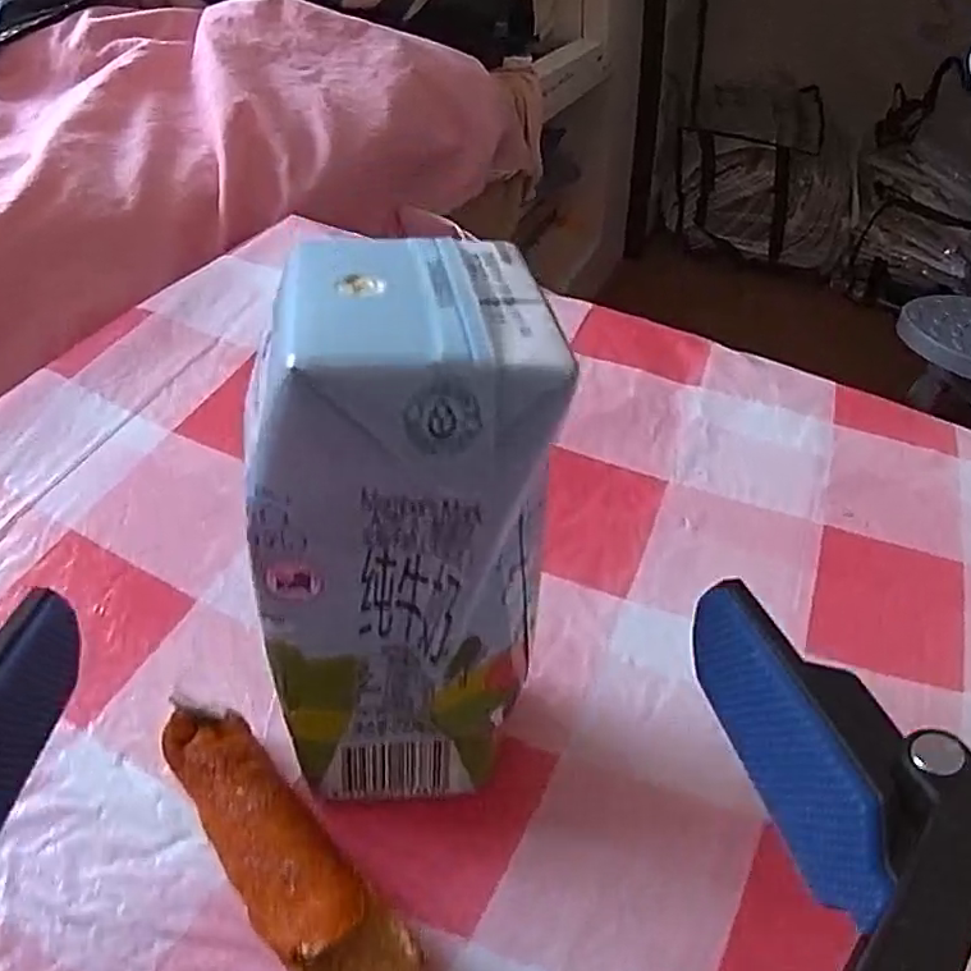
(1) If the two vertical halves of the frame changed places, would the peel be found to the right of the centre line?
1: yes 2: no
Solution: 1
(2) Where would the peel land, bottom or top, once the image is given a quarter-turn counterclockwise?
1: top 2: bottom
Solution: 2
